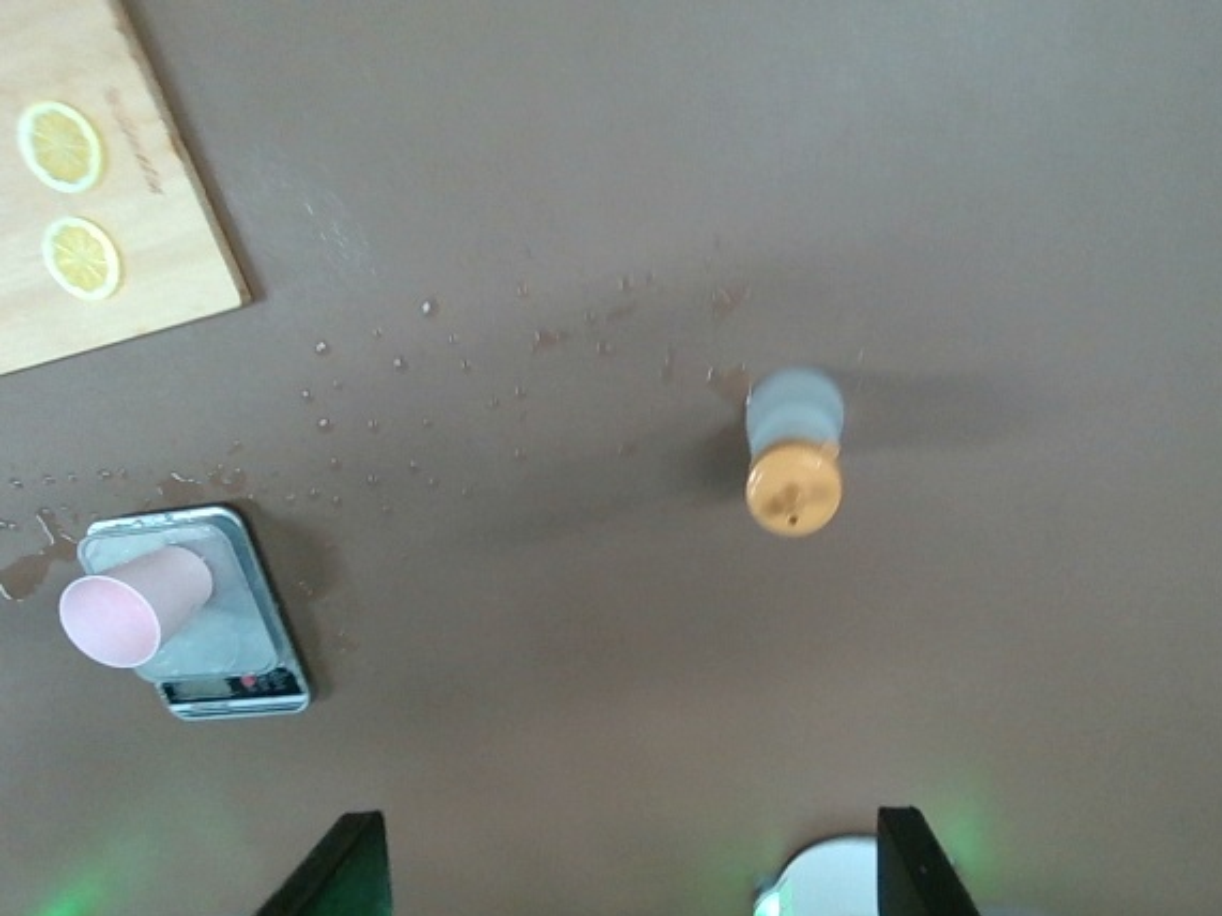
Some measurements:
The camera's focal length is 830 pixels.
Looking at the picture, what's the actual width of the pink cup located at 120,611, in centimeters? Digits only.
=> 7.3
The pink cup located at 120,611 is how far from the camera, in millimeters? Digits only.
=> 634
